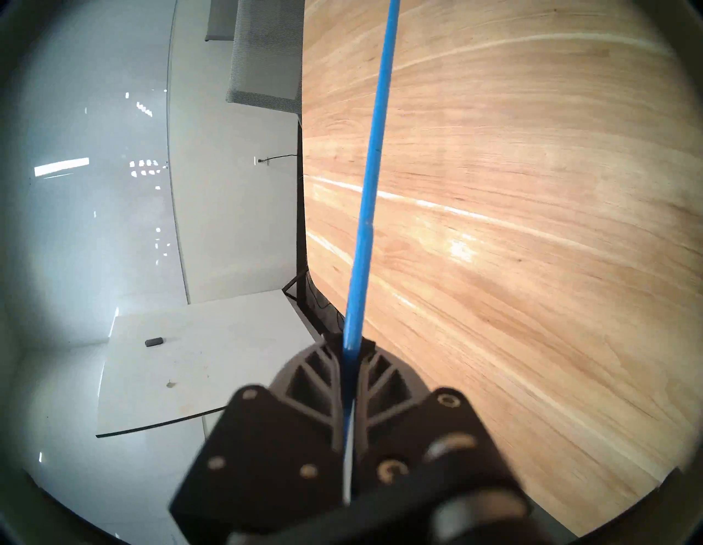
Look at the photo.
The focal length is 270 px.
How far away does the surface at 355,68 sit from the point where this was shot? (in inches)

18.5in

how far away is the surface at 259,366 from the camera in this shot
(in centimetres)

173.4cm

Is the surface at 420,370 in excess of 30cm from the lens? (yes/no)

Yes

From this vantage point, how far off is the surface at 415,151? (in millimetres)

379mm

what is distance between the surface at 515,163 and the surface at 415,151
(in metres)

0.155m

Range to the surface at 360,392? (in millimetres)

82mm

